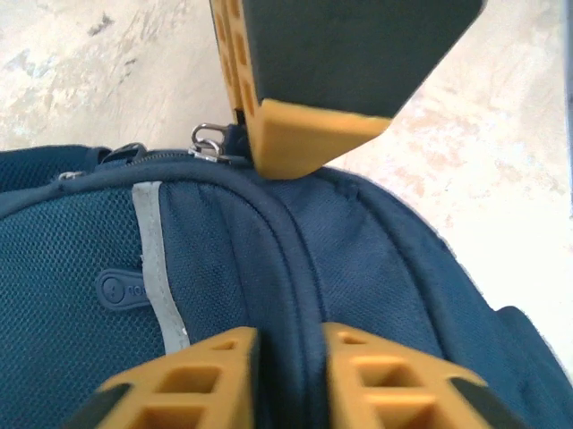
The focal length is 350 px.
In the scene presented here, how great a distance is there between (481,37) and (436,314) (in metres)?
0.283

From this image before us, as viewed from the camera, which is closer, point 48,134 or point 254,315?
point 254,315

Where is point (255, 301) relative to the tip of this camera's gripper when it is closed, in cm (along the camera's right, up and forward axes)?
(-0.9, 0.9, 0.5)

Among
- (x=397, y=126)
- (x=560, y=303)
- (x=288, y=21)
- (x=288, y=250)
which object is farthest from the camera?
(x=397, y=126)

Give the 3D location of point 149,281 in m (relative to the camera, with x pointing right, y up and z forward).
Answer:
(-0.043, -0.022, 0.111)

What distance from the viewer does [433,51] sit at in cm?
7.7

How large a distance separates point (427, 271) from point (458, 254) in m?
0.133

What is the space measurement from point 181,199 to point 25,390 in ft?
0.260

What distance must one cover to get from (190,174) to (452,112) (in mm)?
232

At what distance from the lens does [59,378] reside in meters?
0.112

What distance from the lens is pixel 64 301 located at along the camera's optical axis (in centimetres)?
11.5

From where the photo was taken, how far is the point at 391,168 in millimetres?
255

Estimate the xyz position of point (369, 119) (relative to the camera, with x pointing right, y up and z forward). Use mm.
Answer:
(22, 24, 88)

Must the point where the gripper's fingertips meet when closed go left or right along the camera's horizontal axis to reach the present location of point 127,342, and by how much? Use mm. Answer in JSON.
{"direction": "left", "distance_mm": 50}

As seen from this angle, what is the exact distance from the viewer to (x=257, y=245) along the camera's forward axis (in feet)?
0.323

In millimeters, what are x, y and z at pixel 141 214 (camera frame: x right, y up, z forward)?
(-46, -1, 115)

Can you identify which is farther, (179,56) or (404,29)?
(179,56)

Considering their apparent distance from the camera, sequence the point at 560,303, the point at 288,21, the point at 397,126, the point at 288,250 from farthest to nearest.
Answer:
the point at 397,126, the point at 560,303, the point at 288,250, the point at 288,21

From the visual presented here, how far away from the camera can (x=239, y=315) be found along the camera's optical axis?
10.4 cm

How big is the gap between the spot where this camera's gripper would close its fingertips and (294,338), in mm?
13

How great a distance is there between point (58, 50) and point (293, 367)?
1.388 feet

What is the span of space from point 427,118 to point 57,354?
0.269 metres

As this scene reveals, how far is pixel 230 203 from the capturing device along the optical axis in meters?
0.105

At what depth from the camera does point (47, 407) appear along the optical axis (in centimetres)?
11.0

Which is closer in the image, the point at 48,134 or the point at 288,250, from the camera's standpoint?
the point at 288,250

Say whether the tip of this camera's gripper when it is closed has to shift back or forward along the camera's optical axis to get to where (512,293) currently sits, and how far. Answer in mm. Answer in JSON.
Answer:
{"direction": "forward", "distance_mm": 117}

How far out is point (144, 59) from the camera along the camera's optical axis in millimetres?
338
